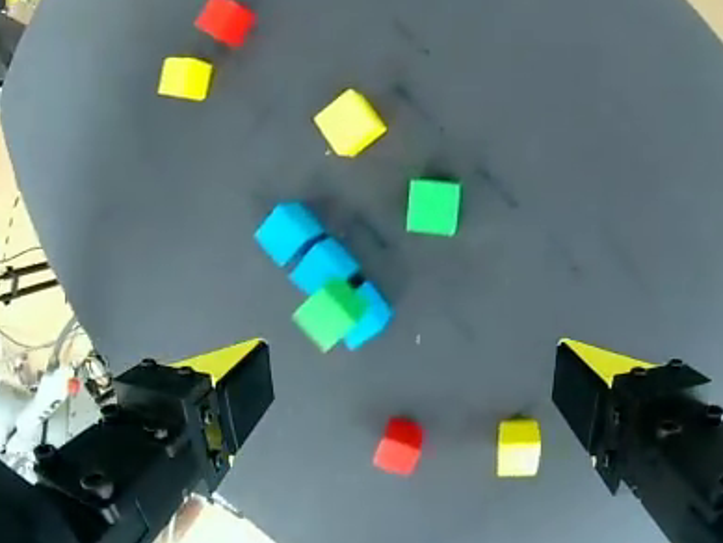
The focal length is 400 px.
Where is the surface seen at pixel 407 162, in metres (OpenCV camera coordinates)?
(0.031, -0.073, 0.257)

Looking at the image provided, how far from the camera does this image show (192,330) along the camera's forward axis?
349mm

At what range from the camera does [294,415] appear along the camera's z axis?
1.110ft

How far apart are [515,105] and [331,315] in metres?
0.179

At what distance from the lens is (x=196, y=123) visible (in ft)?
0.976

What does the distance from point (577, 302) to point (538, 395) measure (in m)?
0.080

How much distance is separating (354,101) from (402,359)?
18.8cm

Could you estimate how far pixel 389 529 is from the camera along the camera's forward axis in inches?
13.87

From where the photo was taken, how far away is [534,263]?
0.249m

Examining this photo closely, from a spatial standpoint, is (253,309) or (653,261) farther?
(253,309)

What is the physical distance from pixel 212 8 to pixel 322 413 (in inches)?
13.51

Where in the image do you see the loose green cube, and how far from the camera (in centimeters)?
[435, 207], 23.0 centimeters

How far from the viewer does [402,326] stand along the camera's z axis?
0.286 metres

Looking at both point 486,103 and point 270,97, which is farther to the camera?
point 270,97

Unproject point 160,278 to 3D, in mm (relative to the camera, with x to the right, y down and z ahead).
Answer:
(-195, 13, 347)

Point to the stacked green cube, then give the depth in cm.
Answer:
(328, 315), 23.3 cm

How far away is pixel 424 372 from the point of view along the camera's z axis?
291 mm

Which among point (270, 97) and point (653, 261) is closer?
point (653, 261)

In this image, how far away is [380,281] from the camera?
0.283 metres
